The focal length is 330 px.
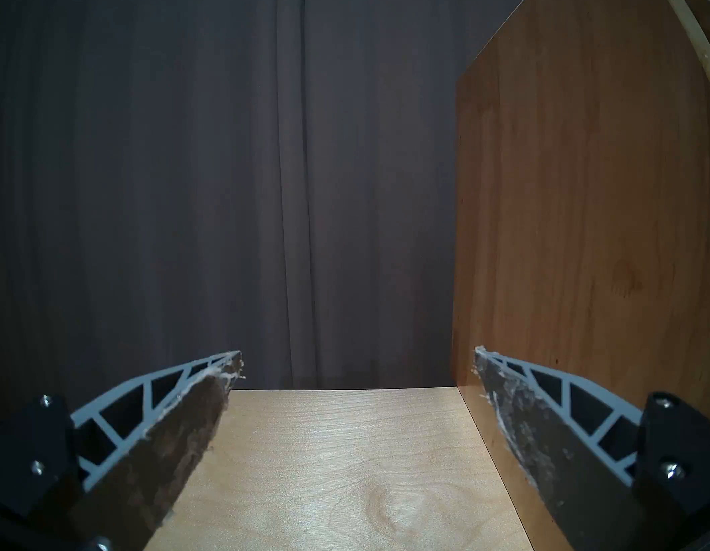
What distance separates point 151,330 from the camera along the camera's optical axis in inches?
39.14

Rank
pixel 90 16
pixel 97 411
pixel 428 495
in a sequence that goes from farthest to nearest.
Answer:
pixel 90 16, pixel 428 495, pixel 97 411

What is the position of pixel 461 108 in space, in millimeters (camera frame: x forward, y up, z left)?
(366, 198, -126)

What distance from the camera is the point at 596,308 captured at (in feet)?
0.50

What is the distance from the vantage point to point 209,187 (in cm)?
90.0

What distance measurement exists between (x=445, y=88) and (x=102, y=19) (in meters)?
1.10

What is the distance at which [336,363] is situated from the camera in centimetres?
100.0

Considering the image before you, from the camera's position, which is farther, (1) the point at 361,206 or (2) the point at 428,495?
(1) the point at 361,206

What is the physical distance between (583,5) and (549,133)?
2.99 inches

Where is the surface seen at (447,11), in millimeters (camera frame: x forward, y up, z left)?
(815, 754, -263)

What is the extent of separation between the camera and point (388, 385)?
100.7cm

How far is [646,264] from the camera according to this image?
0.12 meters

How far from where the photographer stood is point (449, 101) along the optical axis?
0.85 meters

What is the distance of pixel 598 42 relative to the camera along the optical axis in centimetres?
12.7

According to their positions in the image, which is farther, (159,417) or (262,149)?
(262,149)

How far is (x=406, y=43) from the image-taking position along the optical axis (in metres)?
0.83

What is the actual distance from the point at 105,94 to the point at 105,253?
1.601 feet

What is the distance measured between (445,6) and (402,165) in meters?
0.49

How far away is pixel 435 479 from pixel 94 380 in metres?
1.29

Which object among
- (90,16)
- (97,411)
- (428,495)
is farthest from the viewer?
(90,16)

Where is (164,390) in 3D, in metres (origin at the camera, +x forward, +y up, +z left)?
(0.079, -0.029, 0.049)

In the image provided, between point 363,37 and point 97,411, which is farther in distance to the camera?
point 363,37

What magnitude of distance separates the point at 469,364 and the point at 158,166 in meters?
0.97
